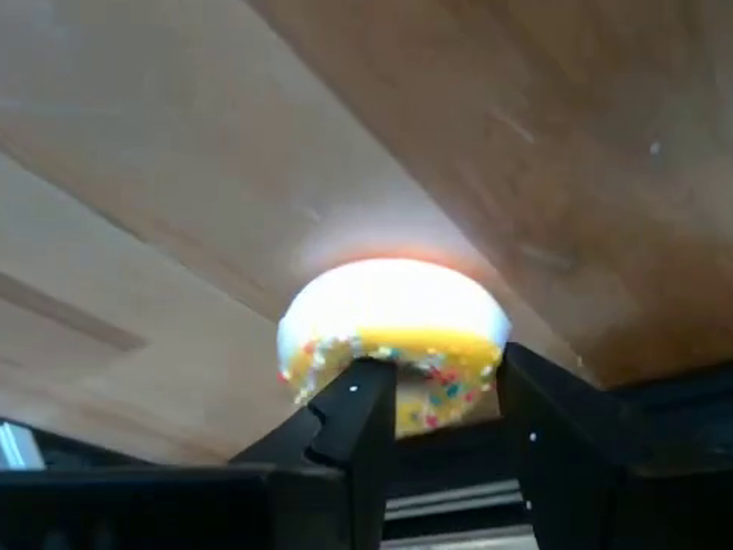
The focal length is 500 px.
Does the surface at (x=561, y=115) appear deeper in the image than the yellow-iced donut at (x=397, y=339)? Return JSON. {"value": false}
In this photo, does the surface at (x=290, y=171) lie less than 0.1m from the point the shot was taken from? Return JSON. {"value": true}
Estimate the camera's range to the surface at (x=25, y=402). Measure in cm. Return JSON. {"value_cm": 17.2}
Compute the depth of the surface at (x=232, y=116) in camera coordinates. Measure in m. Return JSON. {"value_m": 0.075}
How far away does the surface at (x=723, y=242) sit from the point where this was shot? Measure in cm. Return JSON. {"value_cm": 8.8}
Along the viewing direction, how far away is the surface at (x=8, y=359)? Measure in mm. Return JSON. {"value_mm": 145}
